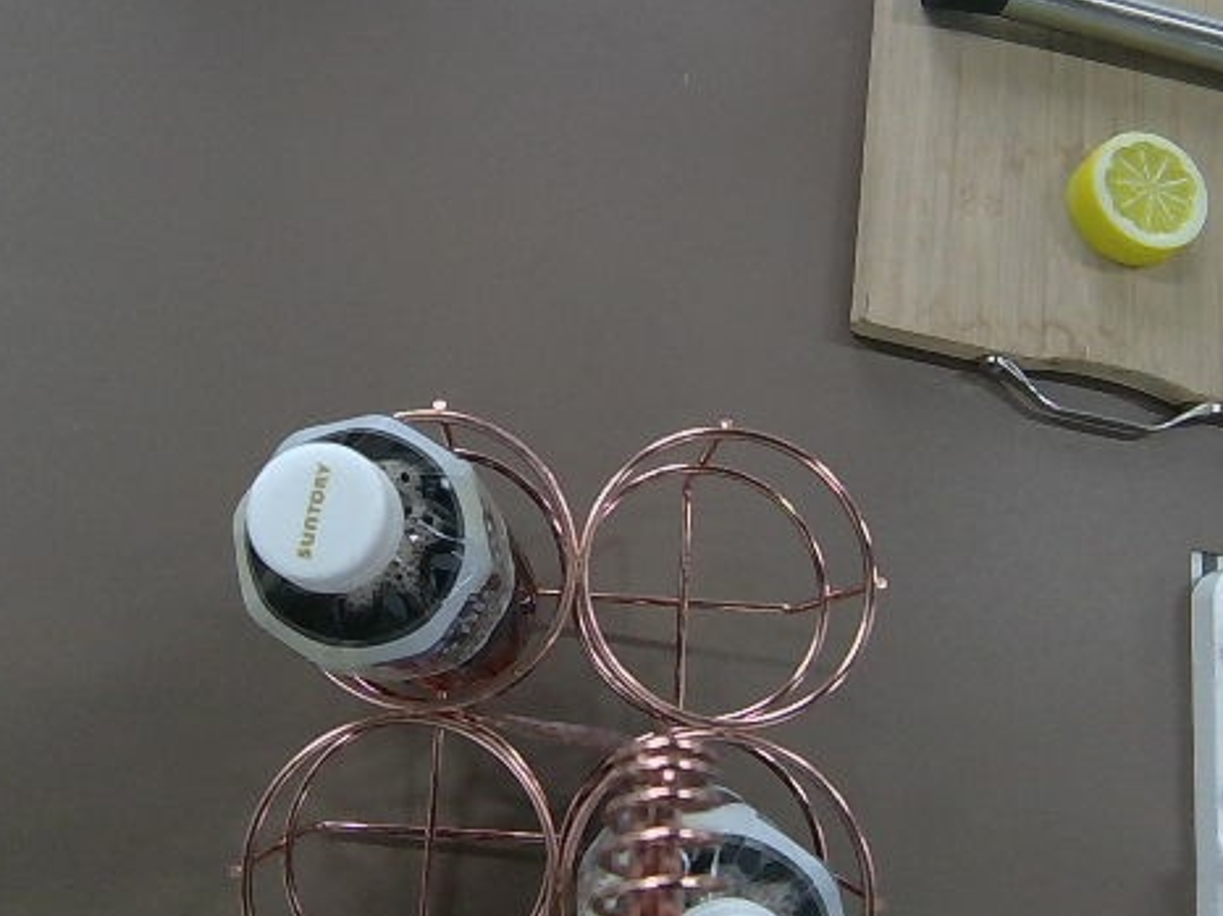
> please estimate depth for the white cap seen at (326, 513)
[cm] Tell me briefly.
Measured from the camera, the white cap seen at (326, 513) is 28.1 centimeters away.
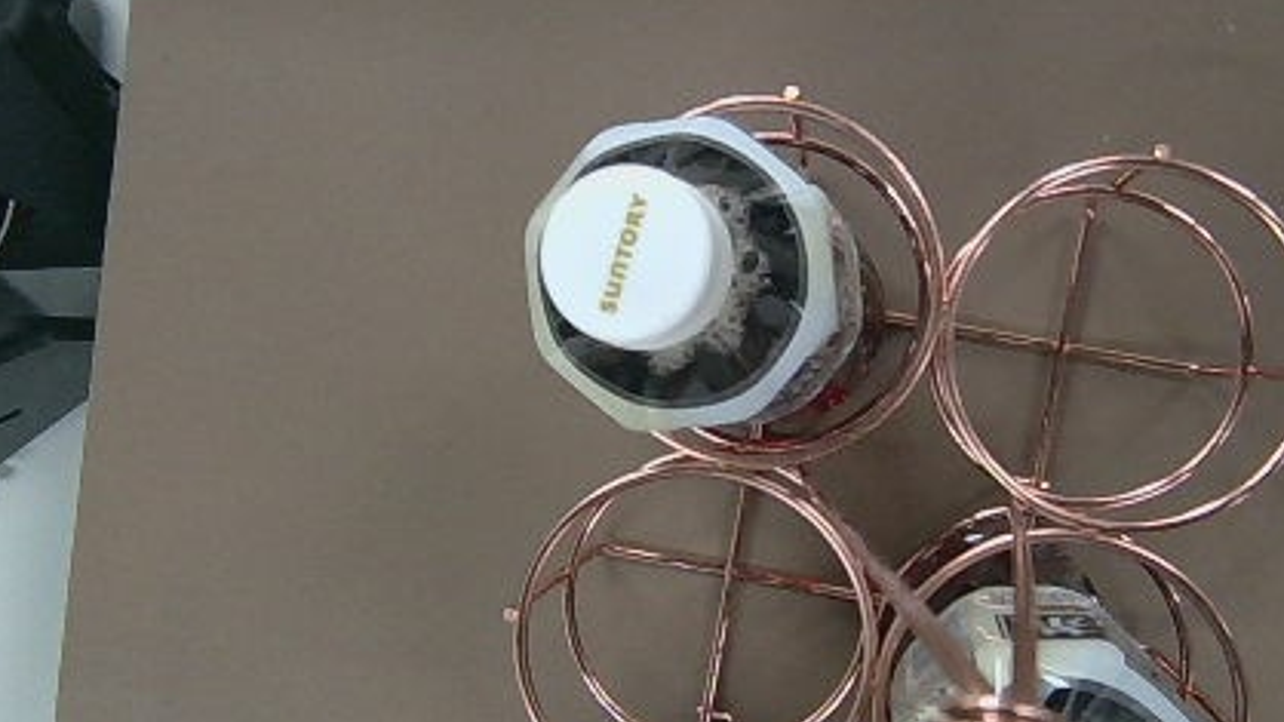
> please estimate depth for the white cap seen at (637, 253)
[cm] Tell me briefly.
Measured from the camera, the white cap seen at (637, 253) is 26.3 centimeters away.
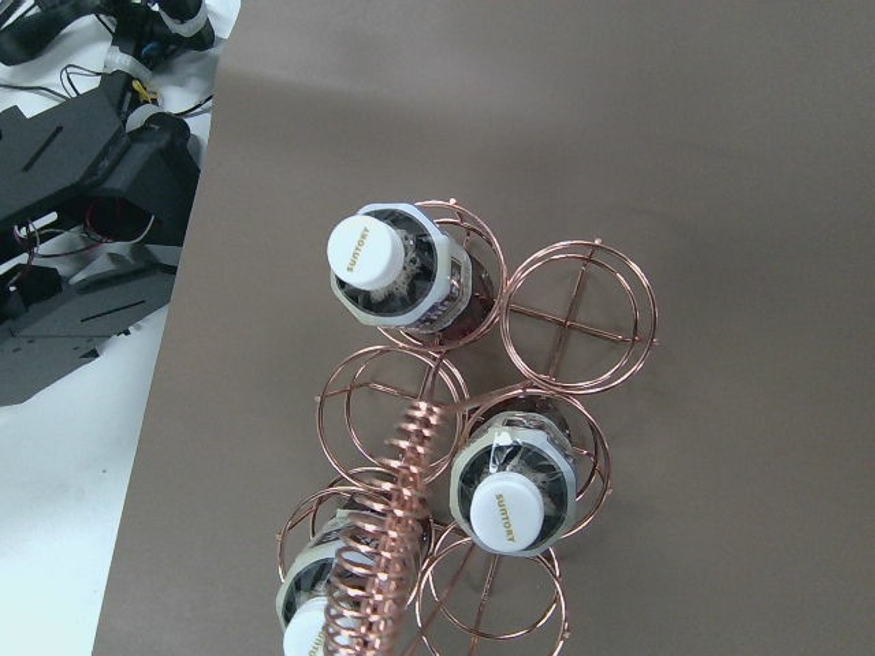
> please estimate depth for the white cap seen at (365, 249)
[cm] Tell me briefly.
Measured from the camera, the white cap seen at (365, 249) is 30.1 centimeters away.
